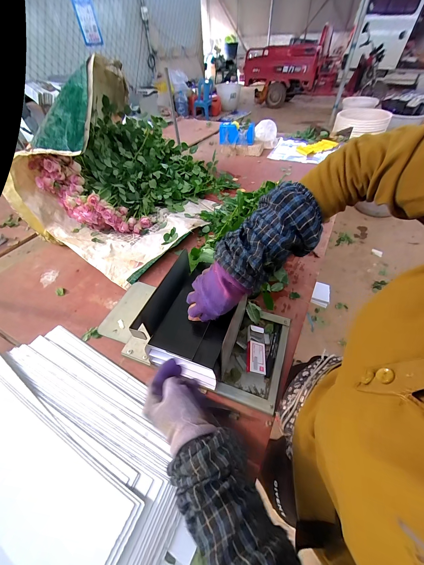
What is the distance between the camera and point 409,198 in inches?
9.31

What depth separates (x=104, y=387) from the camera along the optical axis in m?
0.445

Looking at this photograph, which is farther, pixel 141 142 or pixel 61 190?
pixel 141 142

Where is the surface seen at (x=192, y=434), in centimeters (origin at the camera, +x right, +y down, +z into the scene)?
(-2.3, 17.9, 26.3)

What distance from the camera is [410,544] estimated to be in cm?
12.1

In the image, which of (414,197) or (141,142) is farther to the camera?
(141,142)

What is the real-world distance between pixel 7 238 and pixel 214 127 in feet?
4.769

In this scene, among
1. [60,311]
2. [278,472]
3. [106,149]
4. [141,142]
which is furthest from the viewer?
[141,142]

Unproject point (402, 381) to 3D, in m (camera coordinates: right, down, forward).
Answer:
(0.133, 0.069, 0.156)

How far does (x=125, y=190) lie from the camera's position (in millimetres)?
800

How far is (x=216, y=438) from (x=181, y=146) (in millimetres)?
1159

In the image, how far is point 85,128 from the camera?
26.87 inches

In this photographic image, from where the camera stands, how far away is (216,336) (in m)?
0.429

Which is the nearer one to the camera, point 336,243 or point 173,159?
point 173,159

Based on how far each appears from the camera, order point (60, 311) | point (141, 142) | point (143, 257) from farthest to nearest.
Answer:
point (141, 142) > point (143, 257) > point (60, 311)

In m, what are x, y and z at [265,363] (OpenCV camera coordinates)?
(0.116, 0.175, 0.481)

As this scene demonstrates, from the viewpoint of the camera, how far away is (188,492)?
9.18 inches

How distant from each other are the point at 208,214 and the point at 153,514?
78.6cm

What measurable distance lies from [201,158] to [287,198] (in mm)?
1247

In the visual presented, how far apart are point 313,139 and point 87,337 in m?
1.817

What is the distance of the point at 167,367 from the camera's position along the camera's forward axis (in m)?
0.358

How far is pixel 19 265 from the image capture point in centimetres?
74.4

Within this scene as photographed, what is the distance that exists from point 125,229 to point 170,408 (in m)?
0.657
